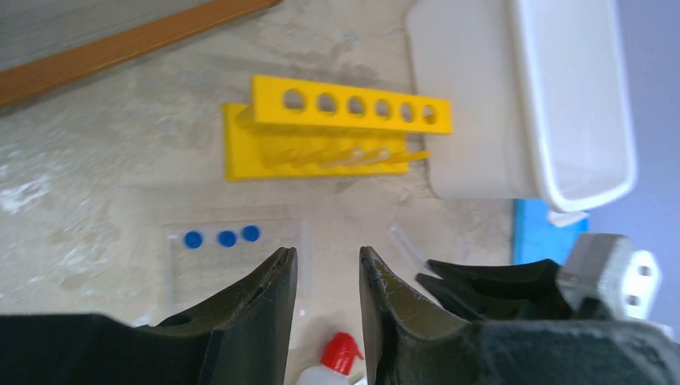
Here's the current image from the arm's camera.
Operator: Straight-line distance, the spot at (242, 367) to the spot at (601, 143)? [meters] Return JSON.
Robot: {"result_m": 0.563}
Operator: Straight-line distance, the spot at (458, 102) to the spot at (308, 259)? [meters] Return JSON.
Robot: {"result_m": 0.261}
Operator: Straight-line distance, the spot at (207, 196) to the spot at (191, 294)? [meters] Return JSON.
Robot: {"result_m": 0.093}
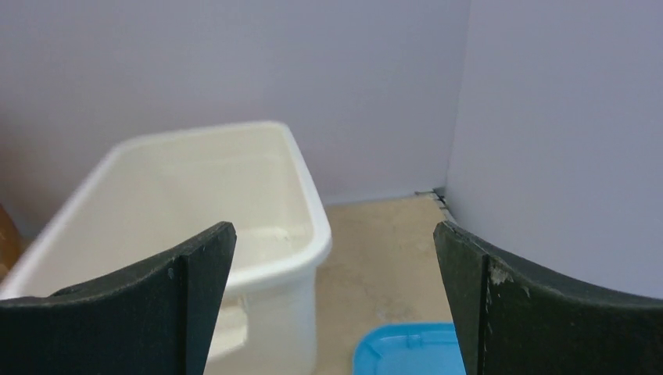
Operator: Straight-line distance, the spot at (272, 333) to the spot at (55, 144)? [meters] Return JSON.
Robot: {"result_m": 0.515}
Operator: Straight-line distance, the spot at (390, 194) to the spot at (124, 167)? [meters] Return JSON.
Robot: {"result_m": 0.449}
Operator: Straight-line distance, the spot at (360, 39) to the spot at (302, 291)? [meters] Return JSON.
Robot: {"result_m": 0.411}
